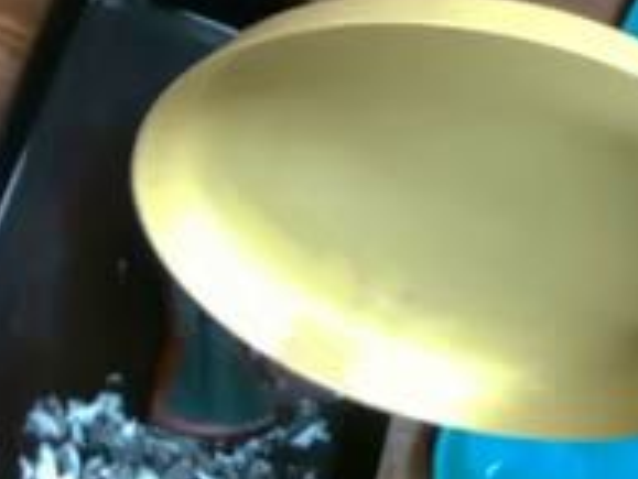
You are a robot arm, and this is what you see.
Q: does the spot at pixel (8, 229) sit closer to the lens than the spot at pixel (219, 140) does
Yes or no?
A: no
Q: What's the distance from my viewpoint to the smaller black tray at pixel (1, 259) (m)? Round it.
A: 0.45 metres
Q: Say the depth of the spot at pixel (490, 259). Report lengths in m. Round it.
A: 0.31 metres
